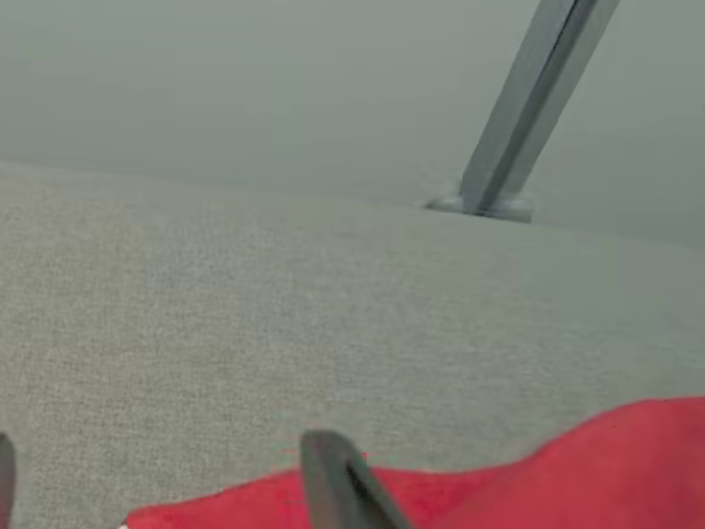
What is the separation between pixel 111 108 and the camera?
635 millimetres

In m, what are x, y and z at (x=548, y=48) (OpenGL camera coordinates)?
(0.156, 0.175, -0.701)

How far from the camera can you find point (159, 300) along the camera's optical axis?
30.0cm

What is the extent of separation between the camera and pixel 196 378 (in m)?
0.26

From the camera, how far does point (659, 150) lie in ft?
2.56

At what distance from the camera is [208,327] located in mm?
292

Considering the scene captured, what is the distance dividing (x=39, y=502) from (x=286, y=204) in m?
0.25

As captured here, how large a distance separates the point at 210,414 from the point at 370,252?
0.15 m

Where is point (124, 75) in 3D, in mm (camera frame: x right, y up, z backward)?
(-189, 159, -622)

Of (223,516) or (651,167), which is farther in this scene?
(651,167)

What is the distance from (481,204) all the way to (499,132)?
0.239ft

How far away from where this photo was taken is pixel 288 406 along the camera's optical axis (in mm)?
264

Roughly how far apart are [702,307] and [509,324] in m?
0.13

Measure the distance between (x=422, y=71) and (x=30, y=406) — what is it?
1.710 feet

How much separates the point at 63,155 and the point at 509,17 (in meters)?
0.39

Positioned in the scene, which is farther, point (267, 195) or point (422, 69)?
point (422, 69)

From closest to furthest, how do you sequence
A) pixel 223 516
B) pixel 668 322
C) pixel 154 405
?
pixel 223 516, pixel 154 405, pixel 668 322

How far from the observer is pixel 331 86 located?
67.0 cm

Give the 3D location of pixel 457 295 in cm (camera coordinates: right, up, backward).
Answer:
(4.7, -1.5, -36.1)

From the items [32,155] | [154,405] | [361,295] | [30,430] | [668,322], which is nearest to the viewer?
[30,430]

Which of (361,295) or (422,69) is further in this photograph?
(422,69)

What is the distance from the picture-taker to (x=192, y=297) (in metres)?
0.31

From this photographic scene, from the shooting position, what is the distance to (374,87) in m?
0.68
